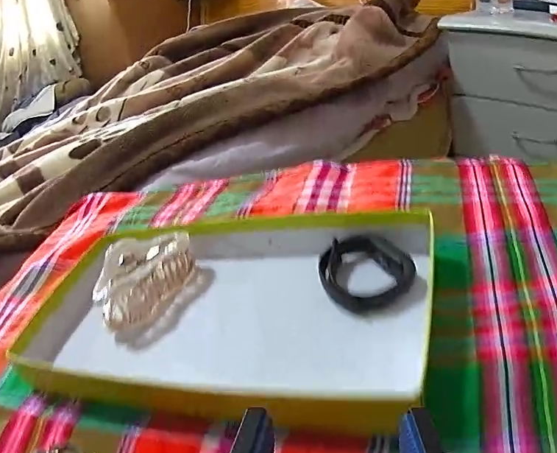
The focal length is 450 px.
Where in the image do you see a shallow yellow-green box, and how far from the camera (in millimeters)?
(218,395), 204 millimeters

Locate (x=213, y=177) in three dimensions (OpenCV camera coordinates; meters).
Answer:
(-0.097, -0.074, 0.667)

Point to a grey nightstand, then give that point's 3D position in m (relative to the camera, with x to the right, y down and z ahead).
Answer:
(545, 87), at (0.481, -0.282, 0.714)

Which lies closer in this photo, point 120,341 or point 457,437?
point 457,437

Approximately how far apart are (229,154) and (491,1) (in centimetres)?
59.6

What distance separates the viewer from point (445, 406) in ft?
0.64

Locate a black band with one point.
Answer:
[368,271]

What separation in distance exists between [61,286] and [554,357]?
1.149 ft

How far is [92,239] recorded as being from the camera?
17.78 inches

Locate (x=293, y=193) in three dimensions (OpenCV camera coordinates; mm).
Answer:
(13, -29, 401)

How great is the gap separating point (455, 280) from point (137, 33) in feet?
6.75

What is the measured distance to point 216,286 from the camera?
32.6cm

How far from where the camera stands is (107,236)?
0.39 meters

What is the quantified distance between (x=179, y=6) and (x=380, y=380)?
2.17 meters

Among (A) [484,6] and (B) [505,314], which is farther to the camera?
(A) [484,6]

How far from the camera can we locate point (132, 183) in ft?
2.10

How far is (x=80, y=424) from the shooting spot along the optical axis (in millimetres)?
243

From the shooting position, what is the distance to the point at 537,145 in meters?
0.78

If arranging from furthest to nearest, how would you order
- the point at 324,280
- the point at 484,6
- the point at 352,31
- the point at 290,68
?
1. the point at 290,68
2. the point at 352,31
3. the point at 484,6
4. the point at 324,280

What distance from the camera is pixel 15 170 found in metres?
1.04
